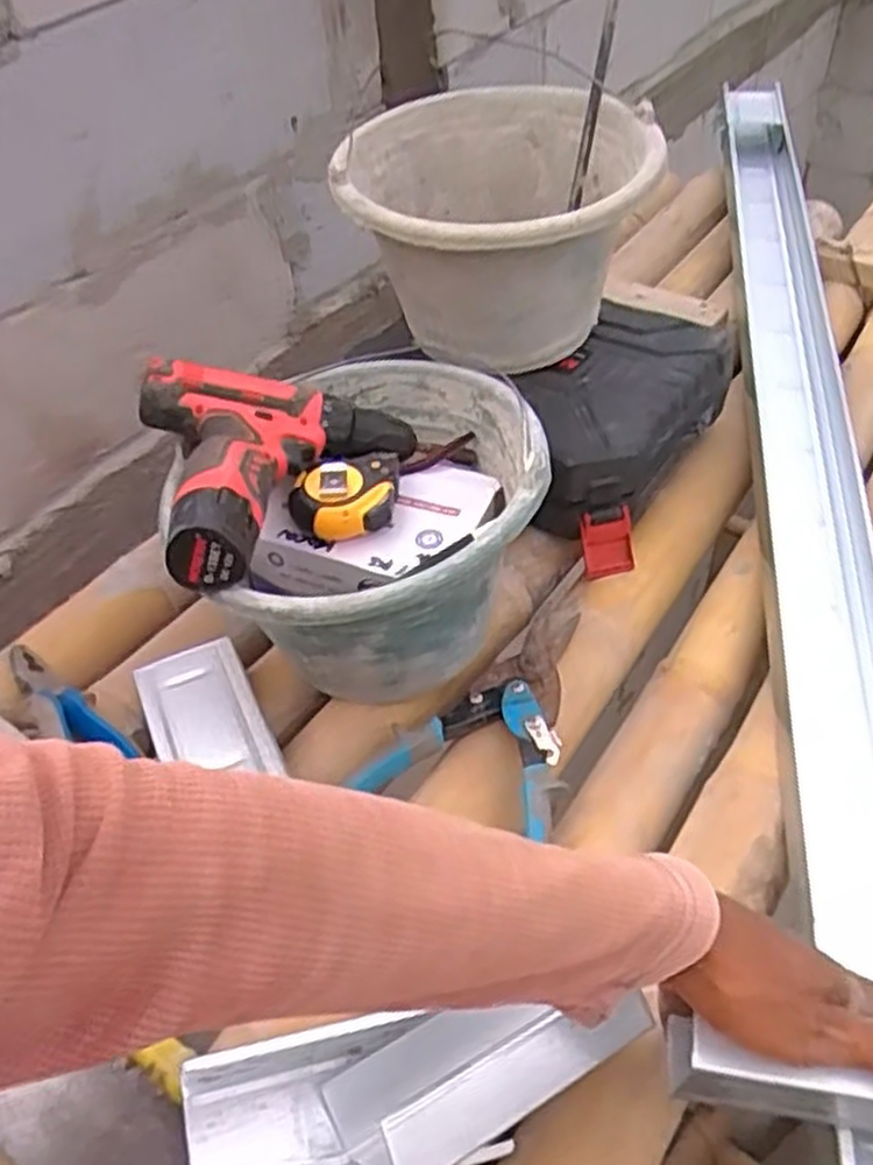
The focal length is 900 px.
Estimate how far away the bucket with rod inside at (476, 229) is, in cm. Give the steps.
Edges: (327, 170), (666, 170)
Real size ≈ 28.6 cm
Size in the image = 666 − 327 = 339 px
Depth = focal length × real size ÷ size in the image = 900 × 28.6 ÷ 339 = 75.9 cm
